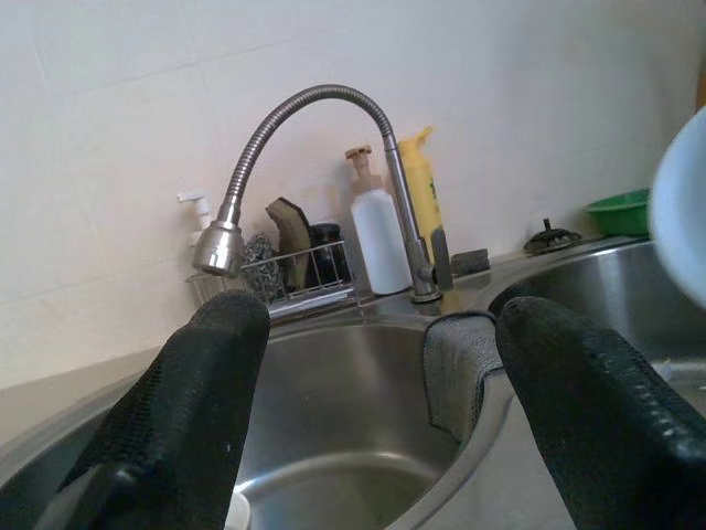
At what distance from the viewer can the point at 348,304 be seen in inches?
22.67

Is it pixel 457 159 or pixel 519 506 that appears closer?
pixel 519 506

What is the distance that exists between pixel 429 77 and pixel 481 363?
437 millimetres

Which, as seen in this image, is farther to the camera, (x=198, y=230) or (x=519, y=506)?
(x=198, y=230)

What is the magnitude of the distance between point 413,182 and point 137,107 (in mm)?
374

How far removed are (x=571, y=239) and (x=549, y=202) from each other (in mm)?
78

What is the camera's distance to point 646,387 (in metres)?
0.06

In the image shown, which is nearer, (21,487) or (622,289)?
(21,487)

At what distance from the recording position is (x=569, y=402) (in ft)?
0.24

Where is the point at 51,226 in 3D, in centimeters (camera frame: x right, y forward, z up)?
(-40.4, 59.4, 5.0)

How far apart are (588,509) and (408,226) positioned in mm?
467

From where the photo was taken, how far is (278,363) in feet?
1.76

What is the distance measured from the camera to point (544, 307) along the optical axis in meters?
0.09

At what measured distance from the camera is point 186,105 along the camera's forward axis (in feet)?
1.95

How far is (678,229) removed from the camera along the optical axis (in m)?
0.27

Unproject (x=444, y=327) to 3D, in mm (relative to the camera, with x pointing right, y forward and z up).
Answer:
(82, 423, -59)

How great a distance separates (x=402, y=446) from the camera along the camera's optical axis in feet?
1.64

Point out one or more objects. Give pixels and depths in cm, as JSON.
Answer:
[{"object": "grey cloth", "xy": [455, 366], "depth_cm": 36.4}]
